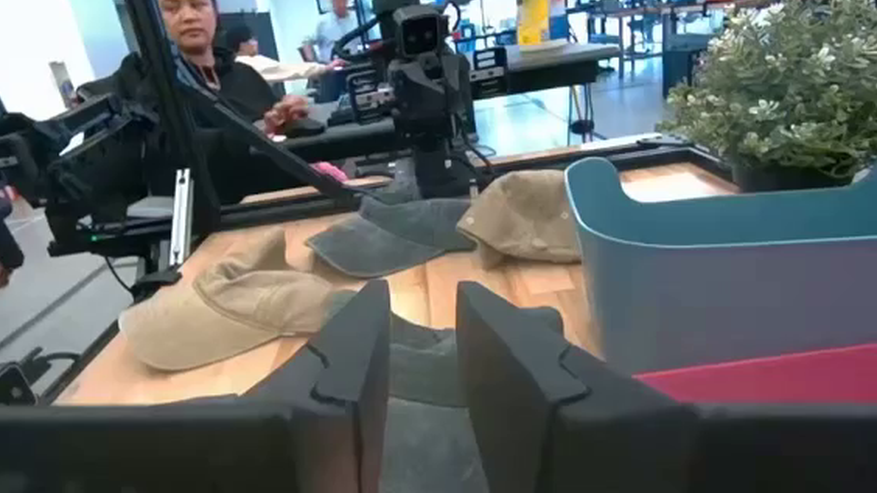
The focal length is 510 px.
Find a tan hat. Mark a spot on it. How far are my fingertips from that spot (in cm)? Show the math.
Where the fingertips would meet: pixel (428, 301), depth ≈ 10.9 cm
Tan hat: pixel (518, 223), depth ≈ 51.9 cm
Ahead = object depth − fingertip depth = 51.9 − 10.9 = 41.0 cm
Right of the fingertips ≈ 13.2 cm
Down from the fingertips ≈ -1.1 cm
Total distance = √(ahead² + right² + down²) = √(41.0² + 13.2² + (-1.1)²) = 43.1 cm
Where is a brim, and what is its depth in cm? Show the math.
Location: (363, 251)
Opposite edges: (362, 277), (382, 230)
Size in pixels = √((382 − 362)² + (277 − 230)²) = 51 px
Real size ≈ 5.7 cm
Distance from the camera = focal length × real size ÷ size in pixels = 510 × 5.7 ÷ 51 = 57.0 cm
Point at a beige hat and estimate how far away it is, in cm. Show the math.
Location: (252, 300)
Opposite edges: (139, 357), (307, 273)
Size in pixels = √((307 − 139)² + (357 − 273)²) = 188 px
Real size ≈ 17.0 cm
Distance from the camera = focal length × real size ÷ size in pixels = 510 × 17.0 ÷ 188 = 46.1 cm
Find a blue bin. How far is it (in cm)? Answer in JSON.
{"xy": [733, 277], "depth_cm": 25.6}
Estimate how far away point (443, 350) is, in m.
0.311
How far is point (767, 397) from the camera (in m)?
0.244
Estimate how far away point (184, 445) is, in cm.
3.5
